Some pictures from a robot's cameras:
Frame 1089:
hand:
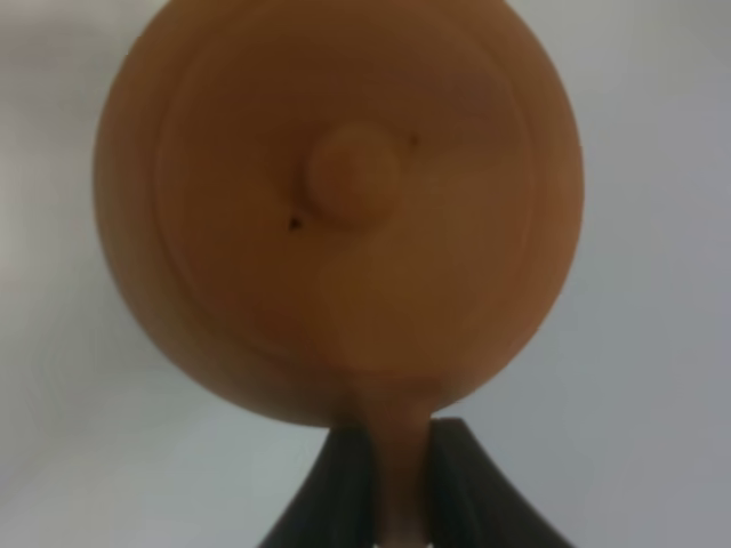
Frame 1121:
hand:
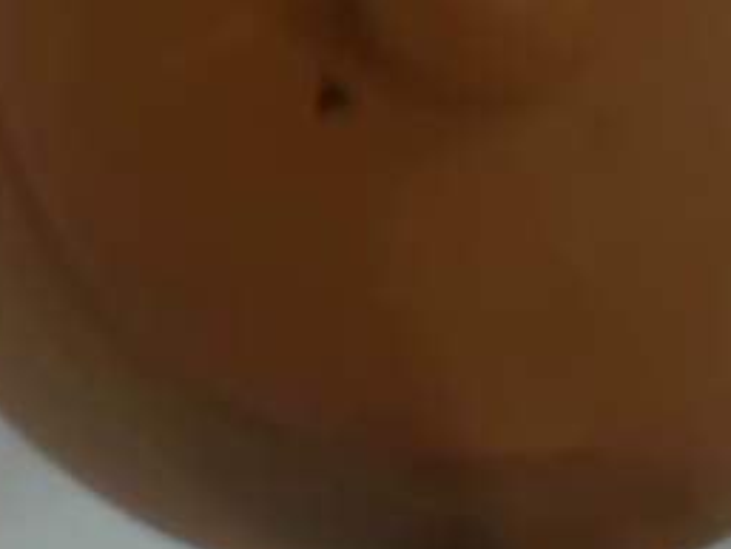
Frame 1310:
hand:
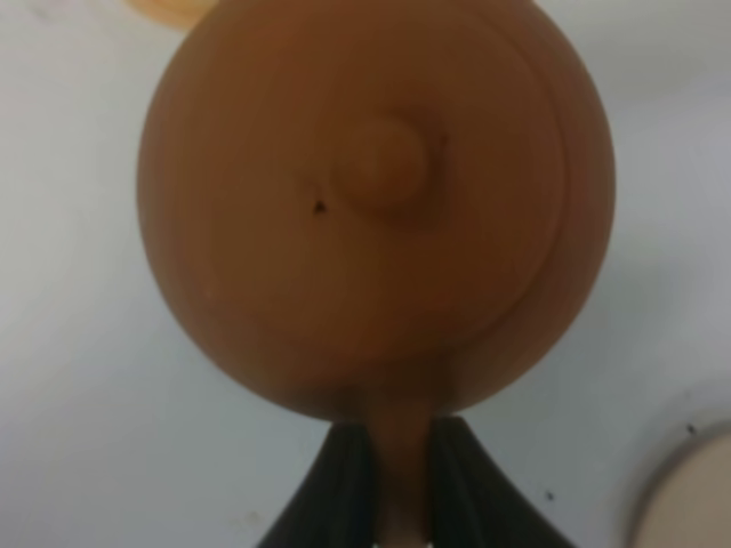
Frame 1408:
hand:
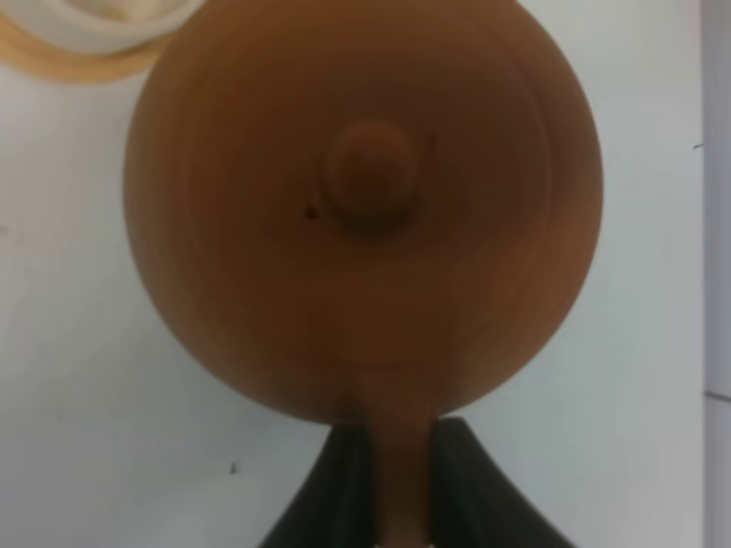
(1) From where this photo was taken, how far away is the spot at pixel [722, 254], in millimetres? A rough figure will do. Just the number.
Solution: 443
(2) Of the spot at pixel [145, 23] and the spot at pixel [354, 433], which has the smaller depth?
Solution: spot at pixel [354, 433]
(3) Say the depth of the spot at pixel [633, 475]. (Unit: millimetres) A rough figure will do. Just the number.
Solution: 422
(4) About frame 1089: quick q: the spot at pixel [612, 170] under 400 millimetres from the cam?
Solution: yes
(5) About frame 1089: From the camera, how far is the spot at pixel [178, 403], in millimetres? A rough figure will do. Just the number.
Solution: 231
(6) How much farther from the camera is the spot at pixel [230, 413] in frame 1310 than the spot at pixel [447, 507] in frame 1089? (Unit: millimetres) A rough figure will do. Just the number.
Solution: 161
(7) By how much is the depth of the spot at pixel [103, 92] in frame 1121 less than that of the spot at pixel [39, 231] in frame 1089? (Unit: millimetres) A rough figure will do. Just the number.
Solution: 62
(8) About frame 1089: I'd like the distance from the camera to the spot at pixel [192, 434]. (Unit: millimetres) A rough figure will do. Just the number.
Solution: 241
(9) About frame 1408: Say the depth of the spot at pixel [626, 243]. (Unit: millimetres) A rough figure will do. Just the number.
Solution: 382
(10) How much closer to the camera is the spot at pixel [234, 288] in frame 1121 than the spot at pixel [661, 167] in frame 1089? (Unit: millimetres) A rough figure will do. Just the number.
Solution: 186
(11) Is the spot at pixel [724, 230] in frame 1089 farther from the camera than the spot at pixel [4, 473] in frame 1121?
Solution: yes
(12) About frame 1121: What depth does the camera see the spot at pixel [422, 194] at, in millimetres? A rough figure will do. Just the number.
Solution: 111
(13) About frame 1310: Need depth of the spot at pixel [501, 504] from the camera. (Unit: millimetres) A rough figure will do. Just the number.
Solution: 87
